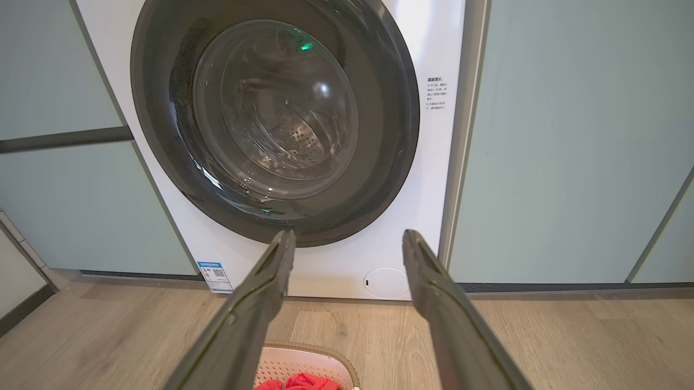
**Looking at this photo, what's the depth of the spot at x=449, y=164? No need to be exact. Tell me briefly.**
Its depth is about 50 cm.

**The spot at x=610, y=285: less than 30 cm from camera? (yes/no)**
no

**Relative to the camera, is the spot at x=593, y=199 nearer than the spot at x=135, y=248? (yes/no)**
yes

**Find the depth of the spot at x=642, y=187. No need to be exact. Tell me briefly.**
Its depth is about 49 cm.

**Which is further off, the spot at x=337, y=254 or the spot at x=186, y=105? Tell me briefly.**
The spot at x=337, y=254 is further away.

